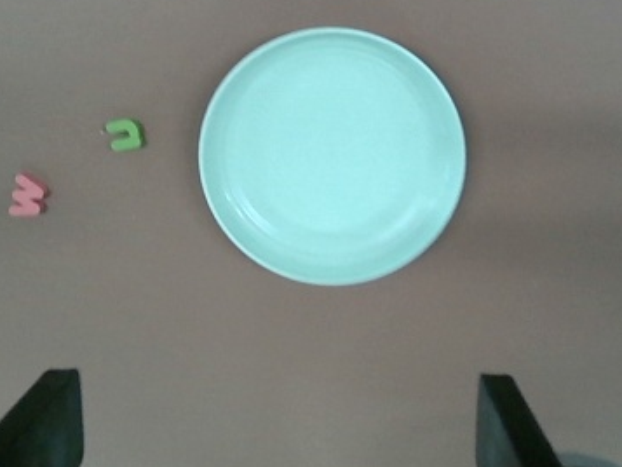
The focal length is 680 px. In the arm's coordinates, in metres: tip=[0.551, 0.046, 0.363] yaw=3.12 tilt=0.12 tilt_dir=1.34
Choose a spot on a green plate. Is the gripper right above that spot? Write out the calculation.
Green plate: at (330, 155)
Spot straight below the gripper: (322, 114)
Error right in the image: about 0.006 m
Error up in the image: about -0.033 m
Image right, in the arm's axes = (cos(yaw), sin(yaw)) = (cos(3.12), sin(3.12)) = (-1.000, 0.022)
Image up, in the arm's axes = (-sin(yaw), cos(yaw)) = (-0.022, -1.000)
Move = error right * image right + error up * image up = 0.006 * (-1.000, 0.022) + (-0.033) * (-0.022, -1.000) = (-0.005, 0.033) m
Goal = tip + move = (0.551, 0.046) + (-0.005, 0.033) = (0.546, 0.079) m
Length of the move = sqrt((-0.005)^2 + 0.033^2) = 0.033 m
Lined up (within 0.02 m)? 0.033 >= 0.02, so no
